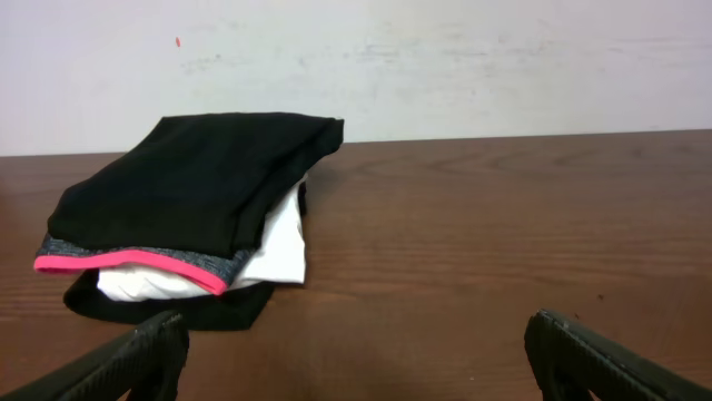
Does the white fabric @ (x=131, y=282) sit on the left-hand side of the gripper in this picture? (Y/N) Y
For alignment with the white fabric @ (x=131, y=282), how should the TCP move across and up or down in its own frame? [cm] It's 18.0 centimeters left and 11.1 centimeters down.
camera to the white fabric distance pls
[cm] About 28.5 centimeters from the camera.
